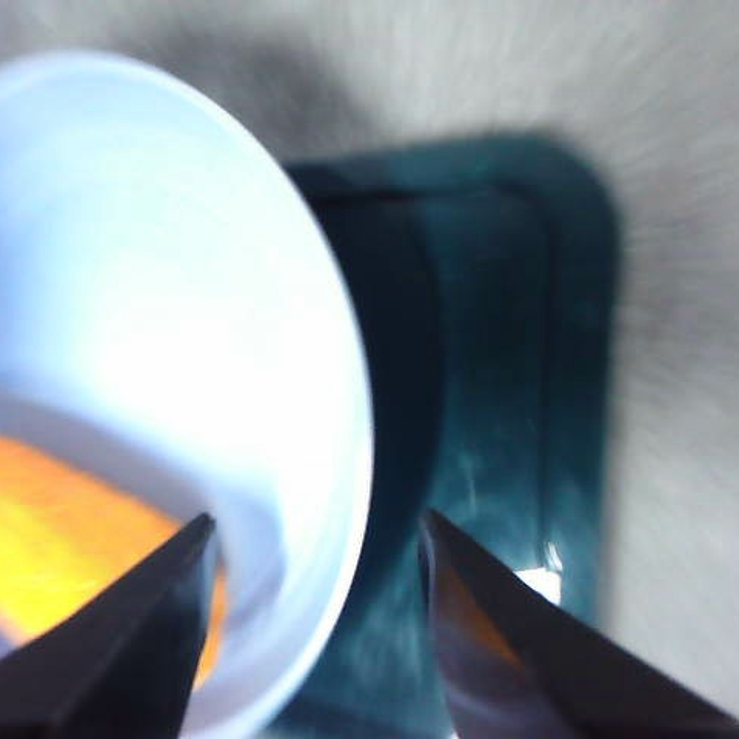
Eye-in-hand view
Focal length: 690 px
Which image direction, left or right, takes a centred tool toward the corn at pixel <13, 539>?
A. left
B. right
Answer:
A
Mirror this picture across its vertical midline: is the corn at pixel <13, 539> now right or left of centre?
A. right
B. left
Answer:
A
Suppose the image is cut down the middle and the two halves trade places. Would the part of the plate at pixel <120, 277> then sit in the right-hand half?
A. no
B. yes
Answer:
B
